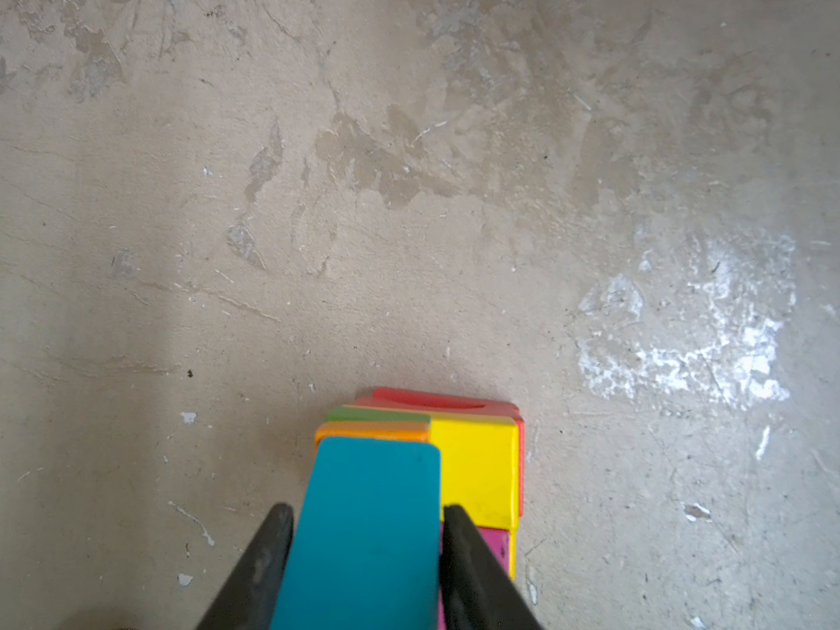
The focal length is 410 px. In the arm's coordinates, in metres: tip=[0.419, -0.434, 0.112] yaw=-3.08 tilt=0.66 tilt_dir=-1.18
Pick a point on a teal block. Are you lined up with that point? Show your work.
Teal block: pixel (354, 616)
Spot straight below the gripper: (363, 536)
Offset right in the image ≈ 0.003 m
Offset up in the image ≈ -0.005 m
Image right, in the arm's axes = (cos(yaw), sin(yaw)) = (cos(-3.08), sin(-3.08)) = (-0.998, -0.062)
Image up, in the arm's axes = (-sin(yaw), cos(yaw)) = (0.062, -0.998)
Move = offset right × image right + offset up × image up = 0.003 × (-0.998, -0.062) + (-0.005) × (0.062, -0.998) = (-0.003, 0.005) m
New position = tip + move = (0.419, -0.434) + (-0.003, 0.005) = (0.416, -0.429) m
Length of the move = √((-0.003)² + 0.005²) = 0.006 m
Lined up (within 0.02 m)? 0.006 < 0.02, so yes
